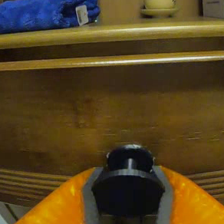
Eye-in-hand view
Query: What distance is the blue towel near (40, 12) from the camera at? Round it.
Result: 14 in
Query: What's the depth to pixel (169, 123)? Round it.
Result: 6 in
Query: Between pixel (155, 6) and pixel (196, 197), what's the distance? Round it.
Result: 19 in
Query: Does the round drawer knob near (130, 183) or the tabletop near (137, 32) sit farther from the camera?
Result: the tabletop
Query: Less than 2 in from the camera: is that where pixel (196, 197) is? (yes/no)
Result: no
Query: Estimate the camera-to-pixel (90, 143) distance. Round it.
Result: 6 in
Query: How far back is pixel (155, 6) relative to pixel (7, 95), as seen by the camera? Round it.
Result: 14 in
